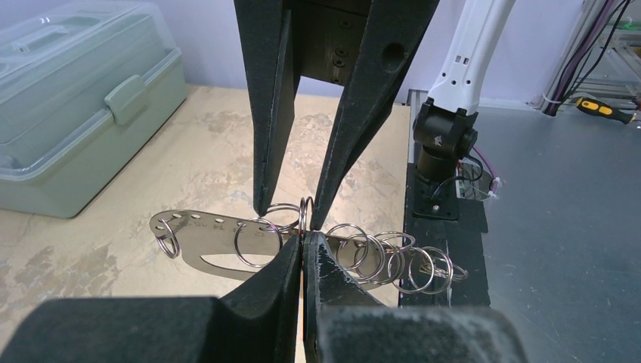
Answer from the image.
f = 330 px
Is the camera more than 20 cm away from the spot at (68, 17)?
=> Yes.
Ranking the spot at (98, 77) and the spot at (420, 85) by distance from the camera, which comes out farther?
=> The spot at (420, 85).
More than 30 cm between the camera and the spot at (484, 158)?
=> Yes.
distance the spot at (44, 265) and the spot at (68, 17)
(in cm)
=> Roughly 45.4 cm.
